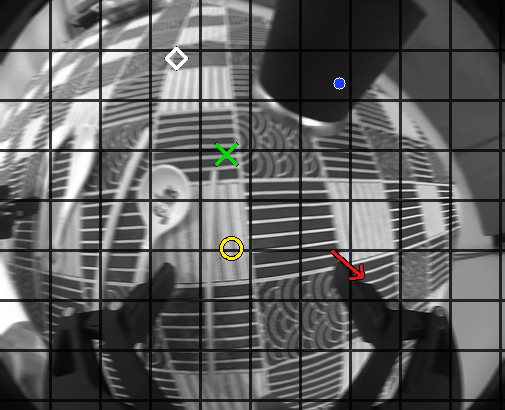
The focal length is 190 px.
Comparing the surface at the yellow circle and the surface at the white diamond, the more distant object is the surface at the white diamond.
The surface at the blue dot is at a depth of 11 centimetres.
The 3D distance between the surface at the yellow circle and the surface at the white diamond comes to 24 centimetres.
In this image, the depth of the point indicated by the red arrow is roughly 14 centimetres.
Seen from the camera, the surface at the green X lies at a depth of 15 centimetres.
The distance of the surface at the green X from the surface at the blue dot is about 11 centimetres.
